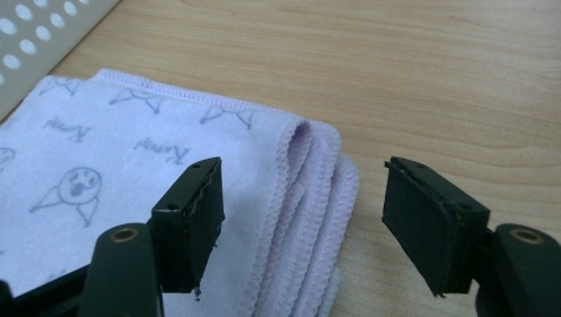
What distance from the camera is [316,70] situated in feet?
0.574

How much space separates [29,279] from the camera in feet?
0.347

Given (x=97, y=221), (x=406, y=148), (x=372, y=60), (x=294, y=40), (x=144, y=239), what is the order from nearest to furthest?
1. (x=144, y=239)
2. (x=97, y=221)
3. (x=406, y=148)
4. (x=372, y=60)
5. (x=294, y=40)

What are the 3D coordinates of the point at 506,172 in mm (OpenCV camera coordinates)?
(100, 6, 125)

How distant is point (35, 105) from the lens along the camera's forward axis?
0.157 meters

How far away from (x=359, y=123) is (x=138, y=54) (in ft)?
0.550

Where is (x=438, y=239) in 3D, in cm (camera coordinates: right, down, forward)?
(3.9, 2.0, 7.0)

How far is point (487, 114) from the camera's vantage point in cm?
14.2

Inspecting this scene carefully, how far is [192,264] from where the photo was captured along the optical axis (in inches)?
2.65

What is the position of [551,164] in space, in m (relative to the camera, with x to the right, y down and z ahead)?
(0.118, 0.003, 0.124)

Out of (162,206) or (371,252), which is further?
(371,252)

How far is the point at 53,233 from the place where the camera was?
115mm

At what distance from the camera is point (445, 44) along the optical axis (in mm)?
171

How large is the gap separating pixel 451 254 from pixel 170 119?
0.410 ft

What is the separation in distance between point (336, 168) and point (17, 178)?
14.3 cm

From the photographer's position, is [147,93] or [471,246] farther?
[147,93]

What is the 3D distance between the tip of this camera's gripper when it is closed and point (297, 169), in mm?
4

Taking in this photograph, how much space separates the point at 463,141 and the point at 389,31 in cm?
9.0

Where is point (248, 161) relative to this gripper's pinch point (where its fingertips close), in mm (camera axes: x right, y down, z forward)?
(-22, -5, 7)

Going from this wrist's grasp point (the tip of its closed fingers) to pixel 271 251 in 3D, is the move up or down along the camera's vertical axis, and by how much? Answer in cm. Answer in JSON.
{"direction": "down", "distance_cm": 2.6}

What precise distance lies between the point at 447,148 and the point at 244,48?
0.140 meters

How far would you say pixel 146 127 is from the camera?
13.7 cm

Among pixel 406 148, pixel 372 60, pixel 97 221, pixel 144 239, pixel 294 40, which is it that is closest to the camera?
pixel 144 239

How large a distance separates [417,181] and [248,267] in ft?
0.197

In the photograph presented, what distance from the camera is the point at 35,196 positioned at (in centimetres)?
12.4

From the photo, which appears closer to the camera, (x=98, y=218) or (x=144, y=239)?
(x=144, y=239)

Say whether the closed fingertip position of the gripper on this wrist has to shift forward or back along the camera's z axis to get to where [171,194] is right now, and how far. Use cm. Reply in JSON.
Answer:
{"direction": "back", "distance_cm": 4.2}
